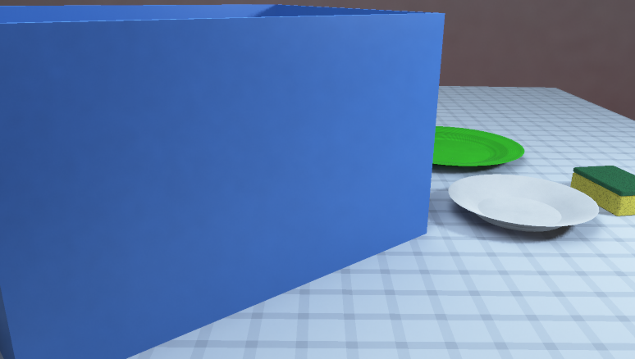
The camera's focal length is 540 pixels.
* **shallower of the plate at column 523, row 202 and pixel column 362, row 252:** Pixel column 362, row 252.
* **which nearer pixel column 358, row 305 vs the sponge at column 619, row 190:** Pixel column 358, row 305.
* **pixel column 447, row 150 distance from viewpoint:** 844 millimetres.
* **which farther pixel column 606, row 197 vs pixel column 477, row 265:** Pixel column 606, row 197.
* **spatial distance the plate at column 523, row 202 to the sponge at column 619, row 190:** 102 millimetres.
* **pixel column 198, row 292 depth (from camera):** 395 millimetres.
